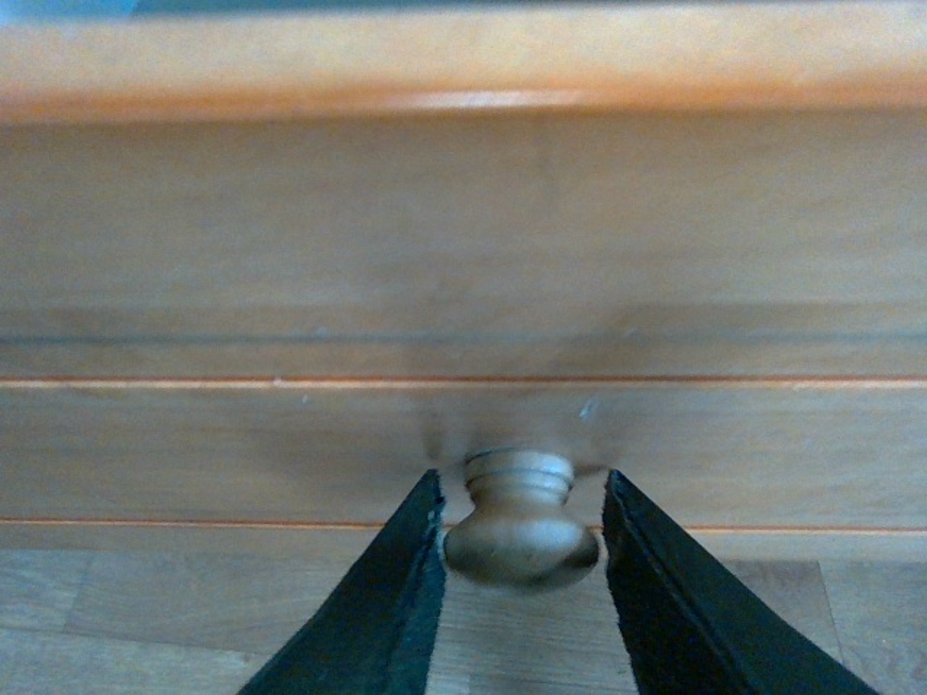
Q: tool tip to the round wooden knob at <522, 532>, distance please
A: 2.0 cm
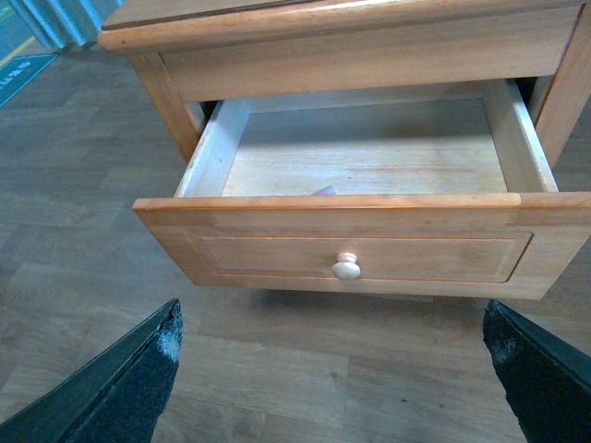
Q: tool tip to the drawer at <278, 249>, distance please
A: 24.0 cm
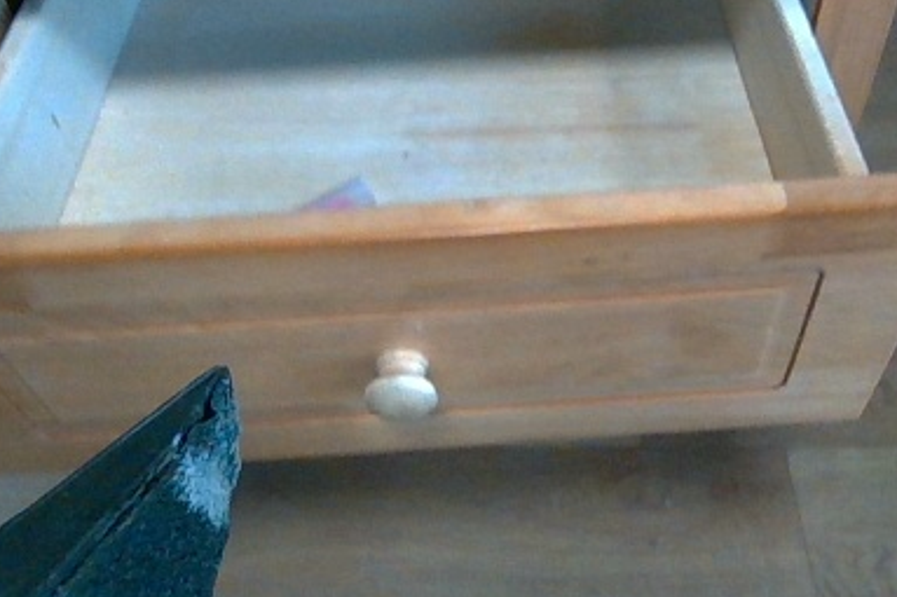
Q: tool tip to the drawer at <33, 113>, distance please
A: 38.0 cm
